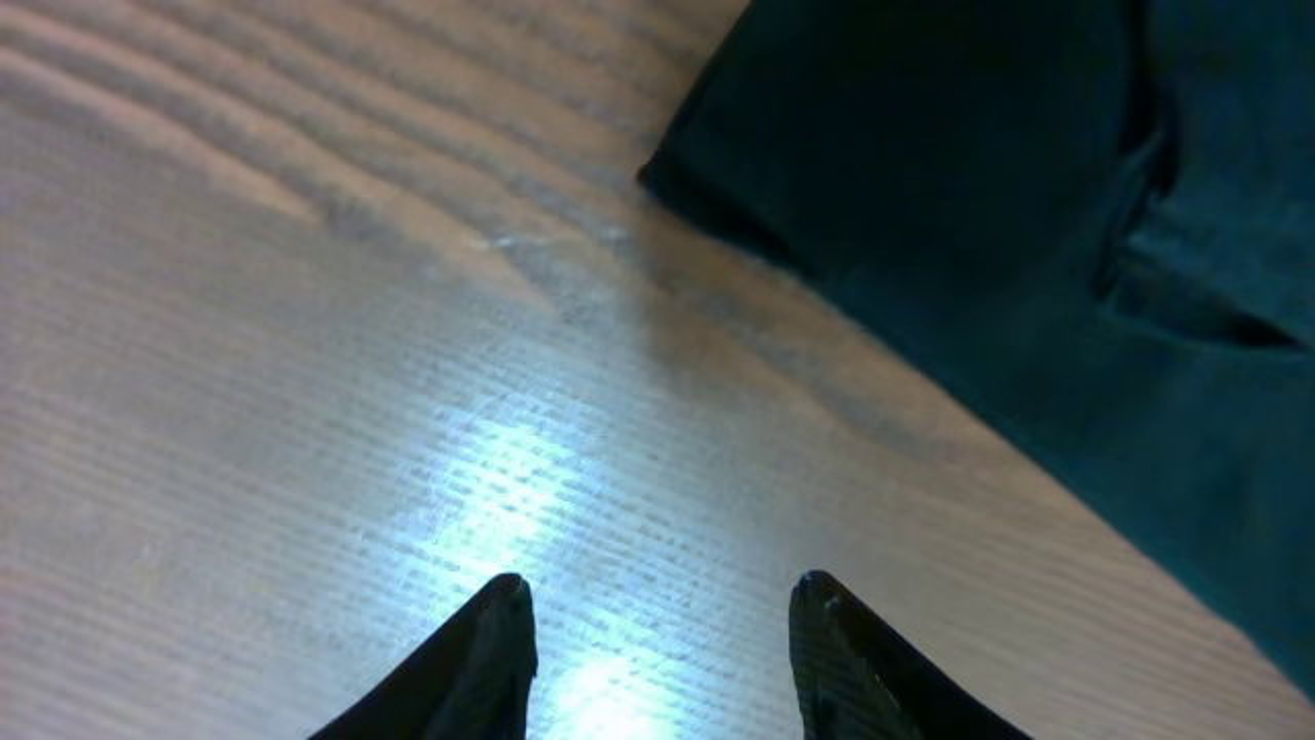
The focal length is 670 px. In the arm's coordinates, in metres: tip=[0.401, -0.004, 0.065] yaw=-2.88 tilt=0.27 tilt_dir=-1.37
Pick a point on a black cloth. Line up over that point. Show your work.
Black cloth: pixel (1016, 165)
Where the gripper would land: (654, 449)
Error right in the image ~ 0.083 m
Error up in the image ~ 0.070 m
Image right, in the arm's axes = (cos(yaw), sin(yaw)) = (cos(-2.88), sin(-2.88)) = (-0.966, -0.259)
Image up, in the arm's axes = (-sin(yaw), cos(yaw)) = (0.259, -0.966)
Move = error right * image right + error up * image up = 0.083 * (-0.966, -0.259) + 0.070 * (0.259, -0.966) = (-0.062, -0.089) m
New position = tip + move = (0.401, -0.004) + (-0.062, -0.089) = (0.339, -0.093) m
Distance to move = sqrt((-0.062)**2 + (-0.089)**2) = 0.108 m
Lined up already (within 0.02 m)? 0.108 >= 0.02, so no
